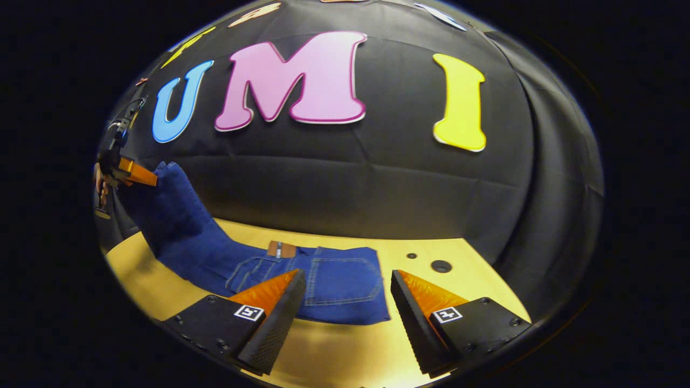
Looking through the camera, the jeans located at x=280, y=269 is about 0.300 m away.
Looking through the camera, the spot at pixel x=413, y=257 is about 0.389 m away.
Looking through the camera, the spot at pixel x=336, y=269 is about 0.293 m away.
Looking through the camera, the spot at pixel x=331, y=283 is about 0.261 m away.
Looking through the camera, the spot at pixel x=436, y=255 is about 0.387 m away.
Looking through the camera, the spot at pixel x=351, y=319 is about 0.201 m away.
